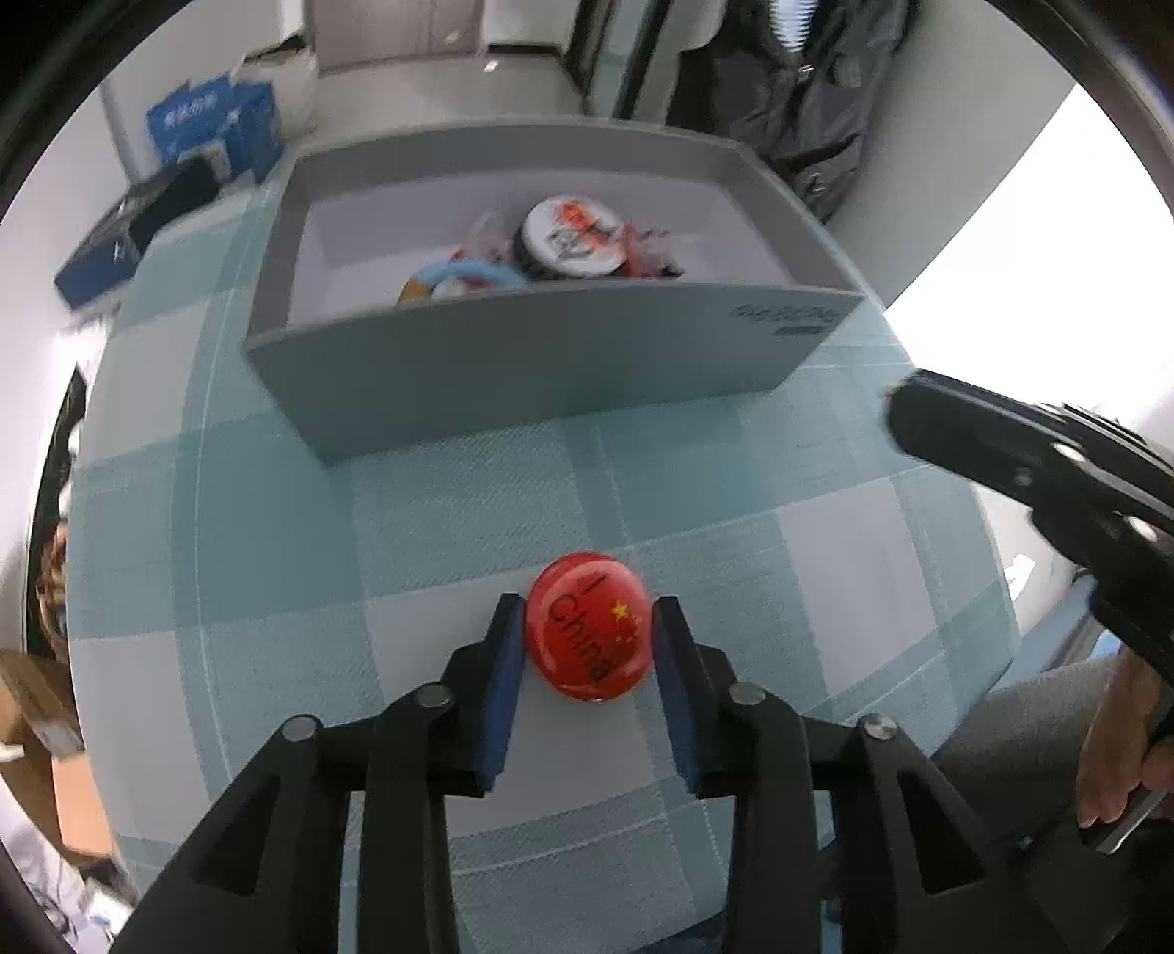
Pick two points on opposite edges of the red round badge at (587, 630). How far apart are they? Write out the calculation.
Physical span ≈ 4.0 cm
Endpoints: (587, 700), (589, 552)
Span in pixels = sqrt((589 - 587)^2 + (700 - 552)^2) = 148 px
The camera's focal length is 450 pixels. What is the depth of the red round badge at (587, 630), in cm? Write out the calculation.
Distance = focal length * physical span / span in pixels = 450 * 4.0 / 148 = 12.2 cm
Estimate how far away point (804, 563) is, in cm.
15.2
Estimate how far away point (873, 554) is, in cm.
16.0
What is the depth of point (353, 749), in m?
0.063
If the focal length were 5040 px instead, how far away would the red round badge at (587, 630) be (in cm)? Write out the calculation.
Distance = focal length * physical span / span in pixels = 5040 * 4.0 / 148 = 136.2 cm
